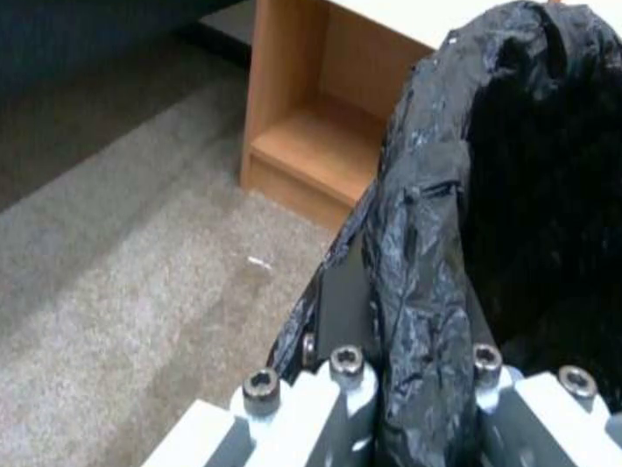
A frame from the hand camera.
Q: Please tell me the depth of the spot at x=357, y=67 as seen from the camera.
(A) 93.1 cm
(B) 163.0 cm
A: A
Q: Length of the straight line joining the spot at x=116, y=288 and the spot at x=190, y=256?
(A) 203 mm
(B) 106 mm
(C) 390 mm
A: B
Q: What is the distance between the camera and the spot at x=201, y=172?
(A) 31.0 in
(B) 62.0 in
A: A
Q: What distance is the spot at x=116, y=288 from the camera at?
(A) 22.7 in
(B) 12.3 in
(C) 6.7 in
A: A
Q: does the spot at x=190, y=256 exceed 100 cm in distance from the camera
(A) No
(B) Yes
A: A
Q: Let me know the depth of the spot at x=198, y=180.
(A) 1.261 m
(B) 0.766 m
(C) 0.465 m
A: B
